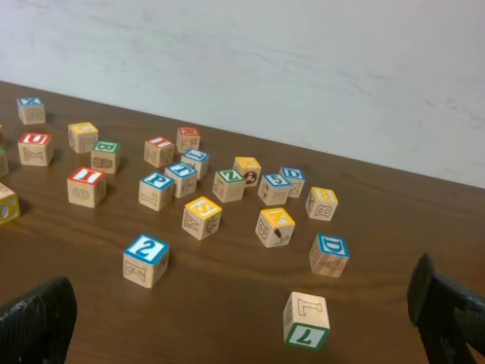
- When handing tools across in bottom-to-top image order, which of the green-lettered cube at pixel [306, 325] or the yellow-faced cube at pixel [274, 229] passes over first?
- the green-lettered cube
- If a waterline drawn on the image rose steadily from its bottom edge, which of the yellow-faced cube at pixel [274, 229] or the green-lettered cube at pixel [306, 325] would it reach last?
- the yellow-faced cube
